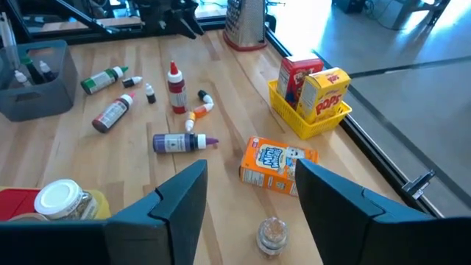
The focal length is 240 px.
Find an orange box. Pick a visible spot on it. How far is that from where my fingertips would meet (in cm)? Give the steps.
Where the fingertips would meet: pixel (257, 171), depth ≈ 10.9 cm
Orange box: pixel (270, 157), depth ≈ 40.4 cm
Forward = object depth − fingertip depth = 40.4 − 10.9 = 29.5 cm
Right of the fingertips ≈ 5.1 cm
Down from the fingertips ≈ 2.7 cm
Distance = √(forward² + right² + down²) = √(29.5² + 5.1² + 2.7²) = 30.1 cm
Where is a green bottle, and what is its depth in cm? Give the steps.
Pixel: (93, 84)
Opposite edges: (84, 88), (127, 67)
Size in pixels = √((127 − 84)² + (88 − 67)²) = 48 px
Physical size ≈ 12.1 cm
Depth = focal length × physical size / size in pixels = 240 × 12.1 / 48 = 60.5 cm
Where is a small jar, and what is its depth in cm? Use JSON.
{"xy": [64, 202], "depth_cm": 26.9}
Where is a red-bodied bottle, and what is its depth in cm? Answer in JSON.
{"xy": [175, 81], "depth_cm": 47.3}
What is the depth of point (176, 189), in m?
0.075
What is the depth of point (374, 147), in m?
0.460
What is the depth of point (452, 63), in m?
2.392
